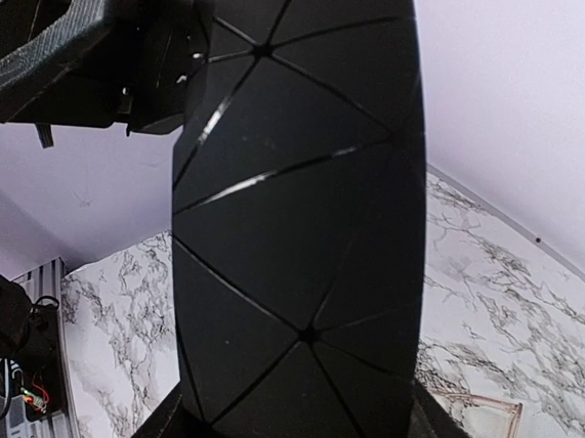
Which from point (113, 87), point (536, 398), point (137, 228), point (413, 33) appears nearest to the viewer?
point (413, 33)

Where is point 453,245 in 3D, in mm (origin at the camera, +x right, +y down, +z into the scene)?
(248, 41, 507)

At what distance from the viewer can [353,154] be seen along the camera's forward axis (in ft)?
0.21

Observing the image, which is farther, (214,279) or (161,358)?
(161,358)

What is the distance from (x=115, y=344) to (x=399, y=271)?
48.1 cm

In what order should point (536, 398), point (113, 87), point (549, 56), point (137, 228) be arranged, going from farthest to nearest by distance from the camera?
point (137, 228), point (549, 56), point (536, 398), point (113, 87)

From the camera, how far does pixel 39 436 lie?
0.32 metres

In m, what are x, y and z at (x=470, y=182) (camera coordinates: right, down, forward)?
(0.342, -0.069, 0.618)

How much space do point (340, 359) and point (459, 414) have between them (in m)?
0.36

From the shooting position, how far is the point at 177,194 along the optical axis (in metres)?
0.07

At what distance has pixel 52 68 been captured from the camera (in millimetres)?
63

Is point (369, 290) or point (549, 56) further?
point (549, 56)

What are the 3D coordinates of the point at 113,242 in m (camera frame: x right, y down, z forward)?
(-0.342, 0.045, 0.616)

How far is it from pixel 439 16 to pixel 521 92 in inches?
7.90

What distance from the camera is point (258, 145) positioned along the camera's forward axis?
0.211 ft

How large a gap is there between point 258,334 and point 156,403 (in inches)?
15.35

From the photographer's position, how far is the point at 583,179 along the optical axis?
0.40 meters

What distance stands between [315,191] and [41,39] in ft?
0.24

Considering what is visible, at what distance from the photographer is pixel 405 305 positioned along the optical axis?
65 mm

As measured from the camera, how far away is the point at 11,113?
8.3 centimetres

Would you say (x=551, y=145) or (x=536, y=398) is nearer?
(x=536, y=398)

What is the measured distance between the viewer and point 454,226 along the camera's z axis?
53.6cm

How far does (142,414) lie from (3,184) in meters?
0.43
